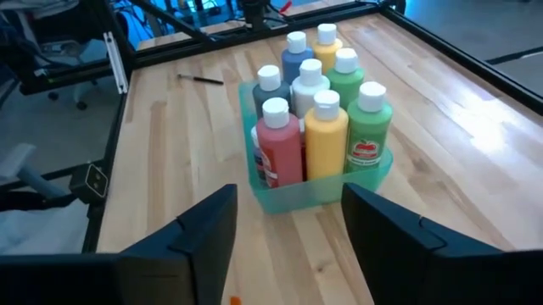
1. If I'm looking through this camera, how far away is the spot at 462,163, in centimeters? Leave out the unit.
40.8
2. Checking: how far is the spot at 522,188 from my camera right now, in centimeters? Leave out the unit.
36.8
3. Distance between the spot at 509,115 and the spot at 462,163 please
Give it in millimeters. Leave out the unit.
151
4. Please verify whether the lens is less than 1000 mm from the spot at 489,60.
no
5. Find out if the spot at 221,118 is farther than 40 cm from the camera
yes
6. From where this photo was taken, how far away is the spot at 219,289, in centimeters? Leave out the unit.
8.0
